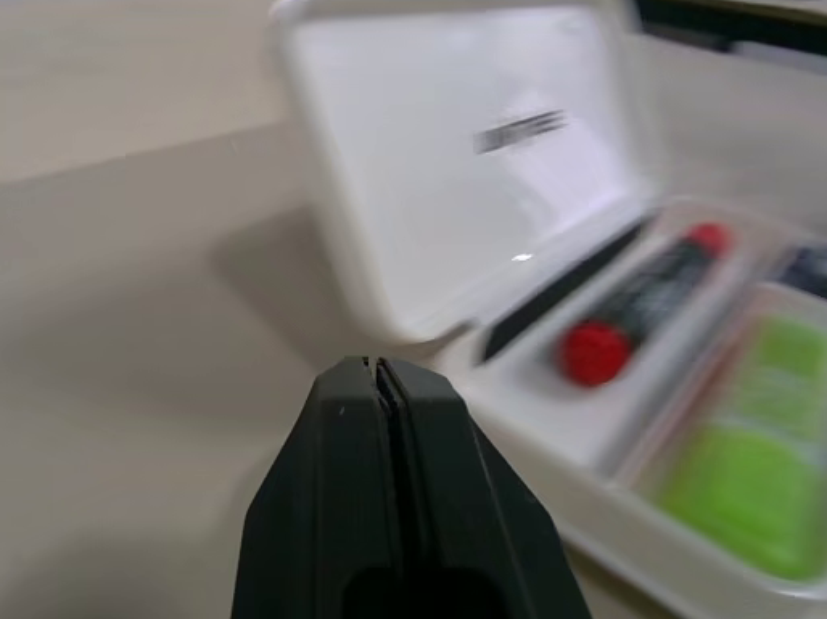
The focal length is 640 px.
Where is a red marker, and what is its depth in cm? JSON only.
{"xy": [597, 348], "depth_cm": 18.7}
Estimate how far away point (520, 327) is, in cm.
20.6
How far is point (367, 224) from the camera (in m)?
0.166
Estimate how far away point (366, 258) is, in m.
0.165
